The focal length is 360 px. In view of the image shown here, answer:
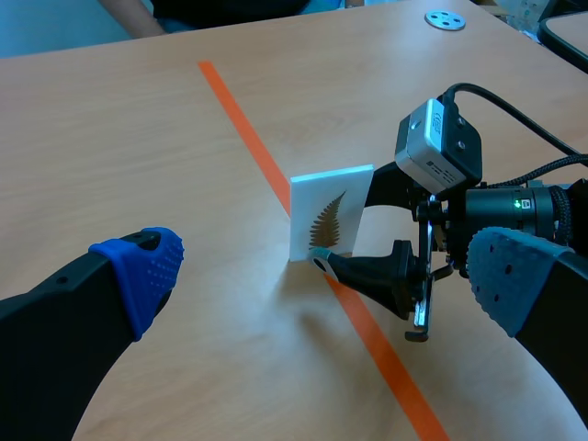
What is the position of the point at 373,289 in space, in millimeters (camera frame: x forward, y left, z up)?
(235, -50, -41)

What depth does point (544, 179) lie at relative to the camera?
417 millimetres

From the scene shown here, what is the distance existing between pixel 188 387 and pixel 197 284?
0.276 feet

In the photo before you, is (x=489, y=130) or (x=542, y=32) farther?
(x=542, y=32)

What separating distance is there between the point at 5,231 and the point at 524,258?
404 millimetres

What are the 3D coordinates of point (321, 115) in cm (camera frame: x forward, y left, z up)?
(45.0, -3.0, 14.0)

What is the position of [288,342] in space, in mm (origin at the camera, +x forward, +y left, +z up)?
(293, 7, -94)

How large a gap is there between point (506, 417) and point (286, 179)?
28.6 cm

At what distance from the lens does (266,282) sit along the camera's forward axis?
32.1 centimetres

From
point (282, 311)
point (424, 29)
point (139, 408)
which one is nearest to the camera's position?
point (139, 408)

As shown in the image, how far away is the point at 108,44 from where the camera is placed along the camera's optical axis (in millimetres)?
502

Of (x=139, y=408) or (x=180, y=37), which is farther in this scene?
(x=180, y=37)

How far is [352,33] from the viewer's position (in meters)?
0.562

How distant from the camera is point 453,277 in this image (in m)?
0.337

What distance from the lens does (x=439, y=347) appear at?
0.982 feet

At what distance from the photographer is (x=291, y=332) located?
298 millimetres

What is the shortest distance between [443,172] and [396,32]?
463 mm

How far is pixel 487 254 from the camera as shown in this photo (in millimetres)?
100

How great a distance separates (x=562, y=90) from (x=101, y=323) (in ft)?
2.141

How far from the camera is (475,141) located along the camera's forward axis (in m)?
0.222

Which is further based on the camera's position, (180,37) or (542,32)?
(542,32)

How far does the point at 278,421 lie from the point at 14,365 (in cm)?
23.6

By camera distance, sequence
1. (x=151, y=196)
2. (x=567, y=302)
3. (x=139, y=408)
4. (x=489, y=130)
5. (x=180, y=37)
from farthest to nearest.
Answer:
(x=180, y=37) > (x=489, y=130) > (x=151, y=196) > (x=139, y=408) > (x=567, y=302)
